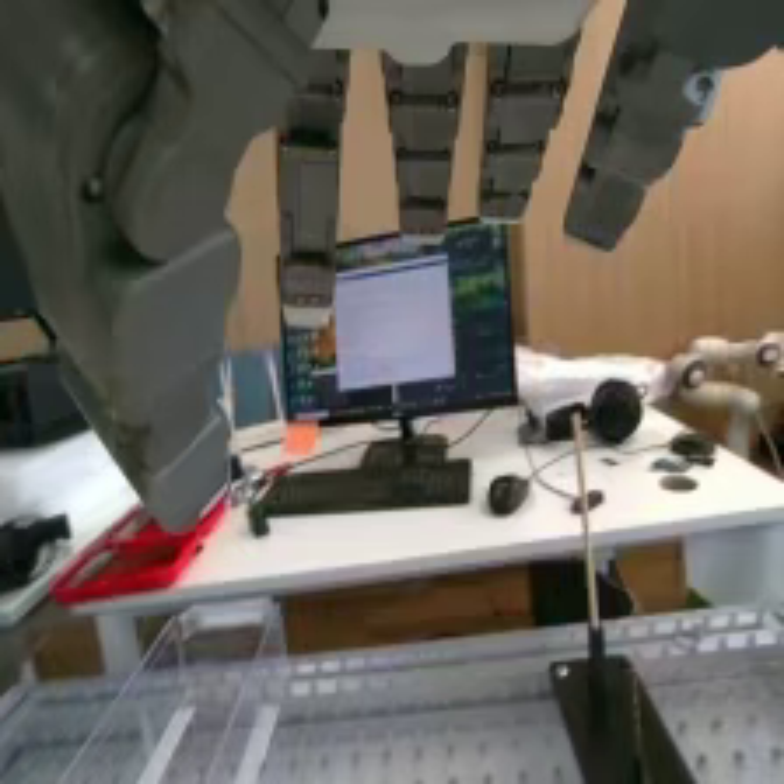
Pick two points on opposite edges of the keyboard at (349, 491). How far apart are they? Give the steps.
Physical size ≈ 43.0 cm
Edges: (263, 498), (469, 482)
Size in the image = √((469 − 263)² + (498 − 482)²) = 207 px
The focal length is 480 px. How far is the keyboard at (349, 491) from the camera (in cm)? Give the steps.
Distance from the camera = focal length × physical size ÷ size in the image = 480 × 43.0 ÷ 207 = 99.7 cm
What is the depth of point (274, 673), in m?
0.441
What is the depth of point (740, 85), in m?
2.456
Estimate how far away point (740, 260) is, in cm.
254.4
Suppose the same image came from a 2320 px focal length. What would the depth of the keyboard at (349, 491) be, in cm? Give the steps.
Distance from the camera = focal length × physical size ÷ size in the image = 2320 × 43.0 ÷ 207 = 481.9 cm
